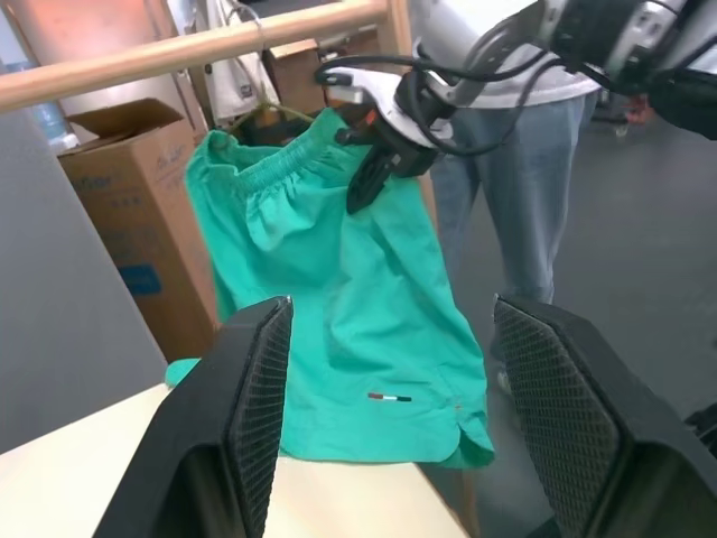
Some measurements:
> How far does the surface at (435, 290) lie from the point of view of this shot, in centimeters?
40.5
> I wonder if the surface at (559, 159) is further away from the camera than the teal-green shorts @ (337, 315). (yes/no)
Yes
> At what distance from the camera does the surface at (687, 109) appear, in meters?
0.297
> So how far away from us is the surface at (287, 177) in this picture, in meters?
0.419
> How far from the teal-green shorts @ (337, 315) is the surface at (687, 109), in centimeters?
31.3
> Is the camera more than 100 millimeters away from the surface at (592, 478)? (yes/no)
No
